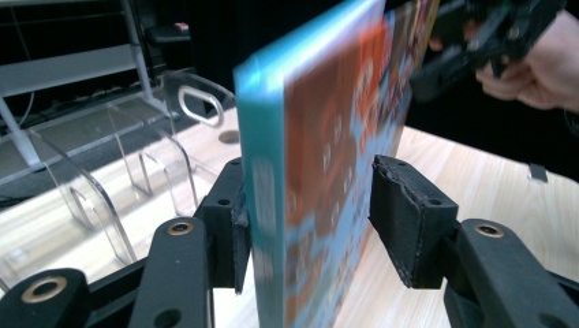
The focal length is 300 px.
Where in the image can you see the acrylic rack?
[129,170]

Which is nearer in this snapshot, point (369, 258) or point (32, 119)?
point (369, 258)

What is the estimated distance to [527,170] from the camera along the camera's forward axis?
0.490m

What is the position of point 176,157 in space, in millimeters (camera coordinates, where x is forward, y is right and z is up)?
(309, -117, 7)

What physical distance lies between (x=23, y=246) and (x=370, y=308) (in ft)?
1.240

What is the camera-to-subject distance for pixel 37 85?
1.616 m

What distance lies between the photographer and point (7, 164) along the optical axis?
0.916 ft

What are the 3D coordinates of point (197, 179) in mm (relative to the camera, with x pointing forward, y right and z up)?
(432, -134, -23)

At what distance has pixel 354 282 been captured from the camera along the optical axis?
0.310 meters

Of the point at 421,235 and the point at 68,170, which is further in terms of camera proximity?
the point at 68,170

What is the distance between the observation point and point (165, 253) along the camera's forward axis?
0.062 metres

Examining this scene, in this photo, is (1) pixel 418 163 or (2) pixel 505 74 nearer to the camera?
(2) pixel 505 74

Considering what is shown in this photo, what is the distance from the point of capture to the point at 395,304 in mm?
291

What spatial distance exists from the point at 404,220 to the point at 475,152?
54.4 cm

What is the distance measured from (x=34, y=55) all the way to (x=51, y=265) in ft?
6.140

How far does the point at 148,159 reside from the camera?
1.184ft

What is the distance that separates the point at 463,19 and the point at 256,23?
1478mm

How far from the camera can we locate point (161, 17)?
7.316 ft
